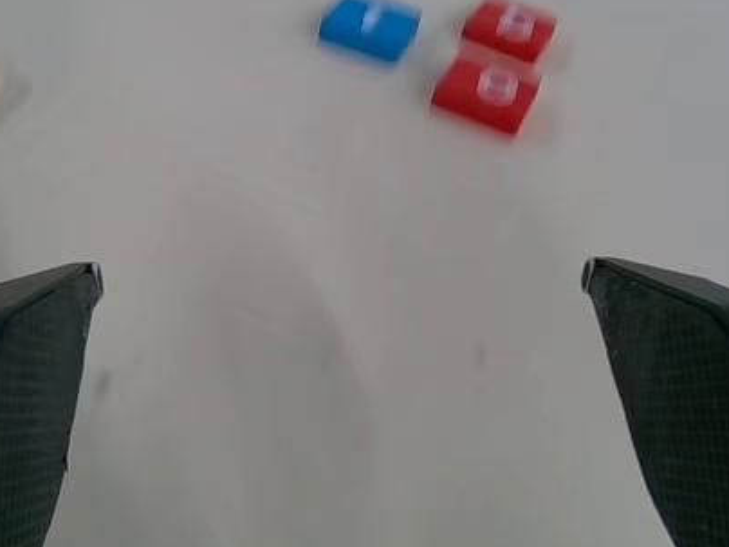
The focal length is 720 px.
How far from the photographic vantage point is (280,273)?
0.620 feet

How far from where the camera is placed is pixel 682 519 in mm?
83

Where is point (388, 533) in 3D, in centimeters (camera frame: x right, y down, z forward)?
(0.5, 5.1, 14.2)

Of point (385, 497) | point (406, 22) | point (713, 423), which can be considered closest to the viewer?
point (713, 423)

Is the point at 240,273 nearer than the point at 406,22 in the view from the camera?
Yes

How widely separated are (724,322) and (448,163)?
16.6 centimetres

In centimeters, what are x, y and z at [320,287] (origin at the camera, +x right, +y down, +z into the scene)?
(-1.2, 0.4, 18.7)

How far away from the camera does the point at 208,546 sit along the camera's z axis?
134 mm

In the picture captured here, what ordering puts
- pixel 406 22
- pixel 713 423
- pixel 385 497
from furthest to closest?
pixel 406 22
pixel 385 497
pixel 713 423

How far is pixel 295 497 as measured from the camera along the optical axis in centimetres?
14.5

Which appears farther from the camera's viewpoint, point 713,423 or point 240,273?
point 240,273

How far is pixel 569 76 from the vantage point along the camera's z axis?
28.5cm

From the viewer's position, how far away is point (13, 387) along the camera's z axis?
71mm

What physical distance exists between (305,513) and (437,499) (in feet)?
0.088

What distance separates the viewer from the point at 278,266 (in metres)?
0.190

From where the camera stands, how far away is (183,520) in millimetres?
136

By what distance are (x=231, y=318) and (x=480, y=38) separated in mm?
176

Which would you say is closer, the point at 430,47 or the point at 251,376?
the point at 251,376

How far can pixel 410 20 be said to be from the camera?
0.281 meters

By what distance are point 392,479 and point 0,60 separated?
7.99 inches

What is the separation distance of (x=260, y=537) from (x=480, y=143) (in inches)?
6.13

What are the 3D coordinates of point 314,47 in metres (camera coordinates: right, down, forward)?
(-0.020, -0.090, 0.280)

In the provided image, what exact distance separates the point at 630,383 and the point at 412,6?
25.6 cm
